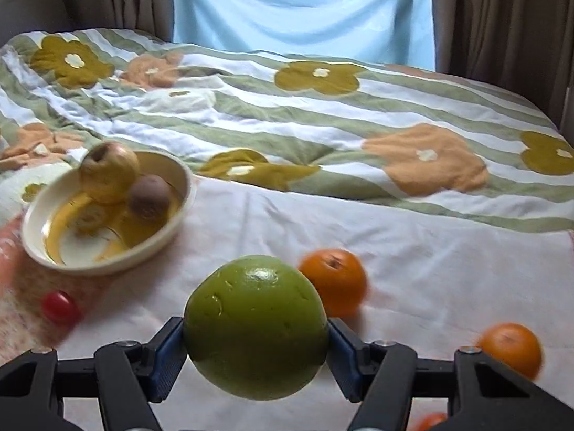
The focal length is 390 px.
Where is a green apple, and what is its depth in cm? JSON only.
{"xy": [254, 321], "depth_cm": 11.5}
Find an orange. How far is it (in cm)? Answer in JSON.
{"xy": [336, 273], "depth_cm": 29.2}
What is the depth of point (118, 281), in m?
0.36
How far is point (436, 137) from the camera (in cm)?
83.6
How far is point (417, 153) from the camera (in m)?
0.80
